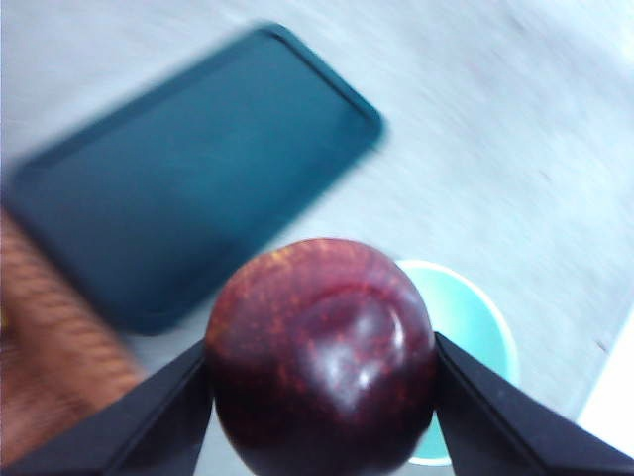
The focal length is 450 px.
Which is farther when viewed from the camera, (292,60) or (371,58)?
(371,58)

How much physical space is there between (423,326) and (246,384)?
4.1 cm

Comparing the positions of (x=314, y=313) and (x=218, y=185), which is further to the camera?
(x=218, y=185)

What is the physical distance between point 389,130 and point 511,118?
13.6 centimetres

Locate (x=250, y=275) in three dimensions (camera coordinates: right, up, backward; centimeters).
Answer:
(-1.7, -0.9, -10.6)

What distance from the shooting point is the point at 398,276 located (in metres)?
0.107

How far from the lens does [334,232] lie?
0.358 m

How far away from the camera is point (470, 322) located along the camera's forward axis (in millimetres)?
315

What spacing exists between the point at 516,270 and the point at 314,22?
30.0 cm

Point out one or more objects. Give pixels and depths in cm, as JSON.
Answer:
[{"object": "plum", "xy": [322, 357], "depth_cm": 9.3}]

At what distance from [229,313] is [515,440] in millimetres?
61

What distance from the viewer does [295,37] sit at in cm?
42.2

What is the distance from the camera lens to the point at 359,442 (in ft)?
0.306

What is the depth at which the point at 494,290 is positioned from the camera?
371mm

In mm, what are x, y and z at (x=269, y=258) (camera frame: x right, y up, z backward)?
(-13, -5, -108)

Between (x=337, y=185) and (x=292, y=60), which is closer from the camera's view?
(x=337, y=185)

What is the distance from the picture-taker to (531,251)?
395mm

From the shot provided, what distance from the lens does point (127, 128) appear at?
350 millimetres
